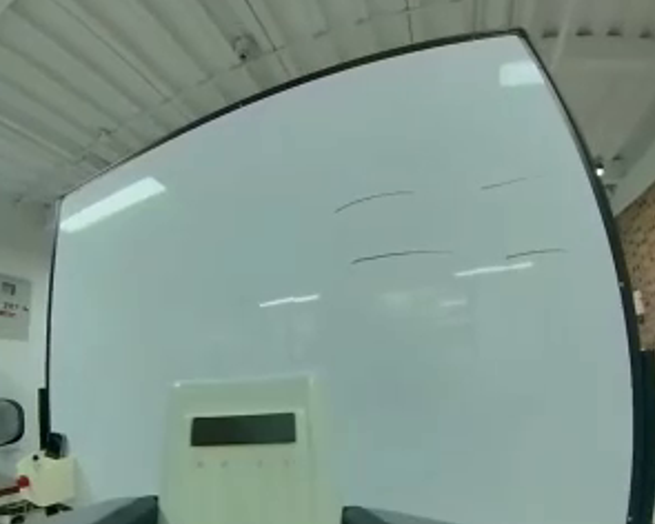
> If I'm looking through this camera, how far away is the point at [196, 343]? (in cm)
Approximately 54.1 centimetres.
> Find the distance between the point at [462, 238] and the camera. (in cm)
Approximately 48.0 centimetres.
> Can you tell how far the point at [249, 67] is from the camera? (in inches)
Approximately 68.1 inches.
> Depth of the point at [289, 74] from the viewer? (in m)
Approximately 1.823 metres.
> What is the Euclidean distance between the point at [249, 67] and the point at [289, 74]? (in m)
Approximately 0.220 metres.
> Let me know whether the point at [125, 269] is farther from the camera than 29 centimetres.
Yes.
